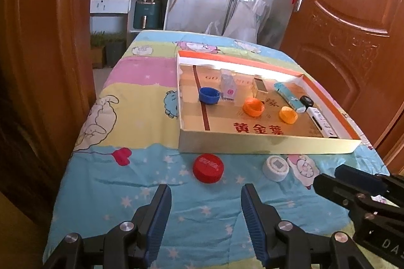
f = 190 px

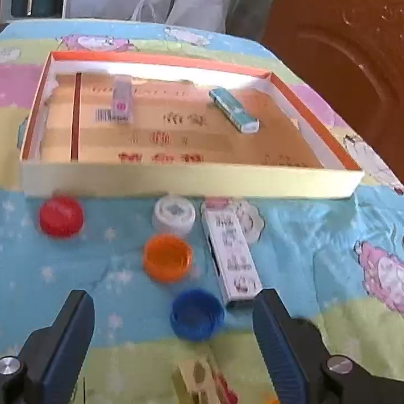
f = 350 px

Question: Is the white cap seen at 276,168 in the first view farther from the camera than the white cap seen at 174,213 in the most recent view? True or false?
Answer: false

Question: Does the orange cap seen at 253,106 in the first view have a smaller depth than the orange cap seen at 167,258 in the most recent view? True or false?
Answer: false

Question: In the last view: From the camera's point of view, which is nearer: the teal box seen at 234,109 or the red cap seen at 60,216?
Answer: the red cap

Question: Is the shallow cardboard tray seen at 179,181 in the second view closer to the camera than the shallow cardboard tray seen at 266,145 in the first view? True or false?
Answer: false

